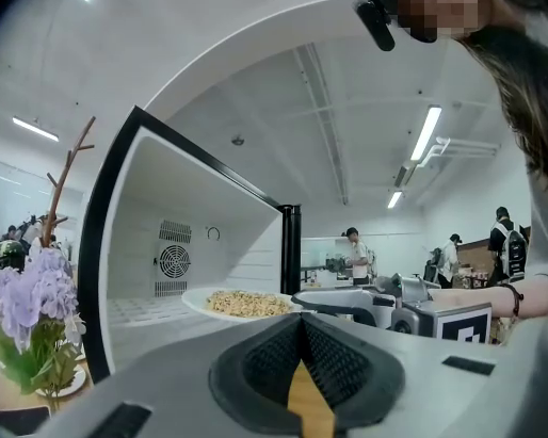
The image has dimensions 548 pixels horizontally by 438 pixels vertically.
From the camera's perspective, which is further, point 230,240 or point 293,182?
point 293,182

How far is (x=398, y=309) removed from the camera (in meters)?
0.099

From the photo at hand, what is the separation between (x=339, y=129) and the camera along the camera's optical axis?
8.496 ft

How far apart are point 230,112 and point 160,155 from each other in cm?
290.0

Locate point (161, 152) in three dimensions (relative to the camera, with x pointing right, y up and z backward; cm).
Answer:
(-15.4, 9.2, -19.6)

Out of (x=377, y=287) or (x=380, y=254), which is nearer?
(x=377, y=287)

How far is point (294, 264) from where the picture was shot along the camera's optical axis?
0.423 meters

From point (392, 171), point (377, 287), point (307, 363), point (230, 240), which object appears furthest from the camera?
point (392, 171)

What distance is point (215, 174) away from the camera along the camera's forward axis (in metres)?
0.265

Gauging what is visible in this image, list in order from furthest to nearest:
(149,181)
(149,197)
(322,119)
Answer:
(322,119)
(149,197)
(149,181)

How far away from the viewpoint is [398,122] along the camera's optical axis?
2.093 meters

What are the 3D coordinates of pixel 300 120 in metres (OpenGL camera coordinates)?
(0.409, 1.703, -2.567)

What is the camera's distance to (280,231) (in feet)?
1.449

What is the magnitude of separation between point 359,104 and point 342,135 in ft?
2.360

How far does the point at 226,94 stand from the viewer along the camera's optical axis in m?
2.150

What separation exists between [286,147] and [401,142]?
2335 mm

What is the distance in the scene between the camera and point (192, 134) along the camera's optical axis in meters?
2.926

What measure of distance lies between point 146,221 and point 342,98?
275.7 cm

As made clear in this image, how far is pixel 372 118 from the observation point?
220.6 centimetres

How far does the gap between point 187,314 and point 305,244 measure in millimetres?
5374

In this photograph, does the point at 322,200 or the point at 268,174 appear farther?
the point at 322,200

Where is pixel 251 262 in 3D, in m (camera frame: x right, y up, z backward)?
(-0.068, -0.126, -0.456)

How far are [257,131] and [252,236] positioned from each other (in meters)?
2.939
